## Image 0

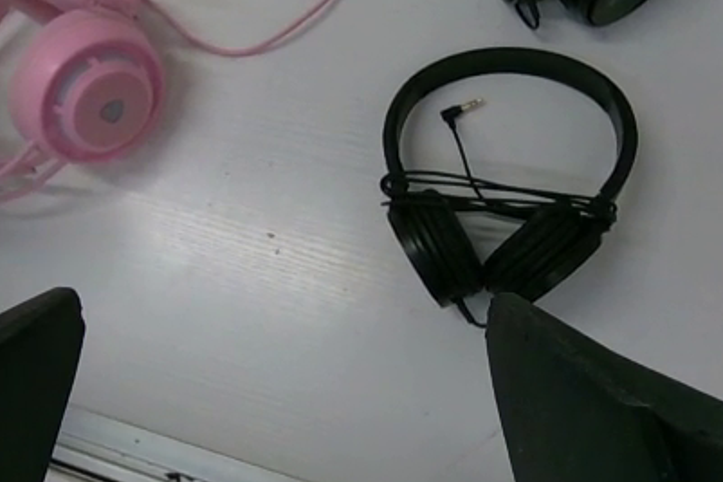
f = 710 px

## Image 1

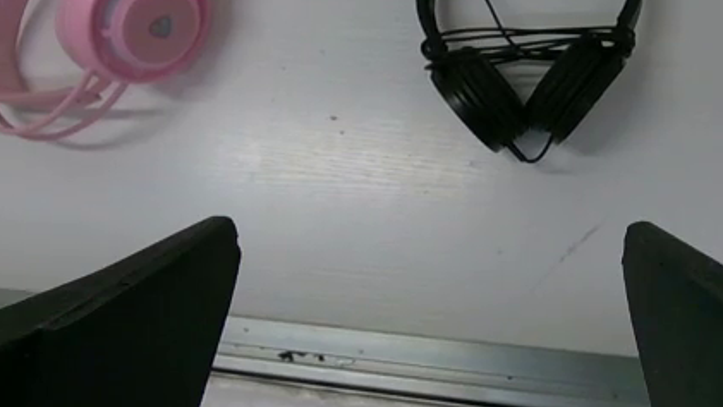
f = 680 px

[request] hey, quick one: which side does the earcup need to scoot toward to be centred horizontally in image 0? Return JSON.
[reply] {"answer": "right"}
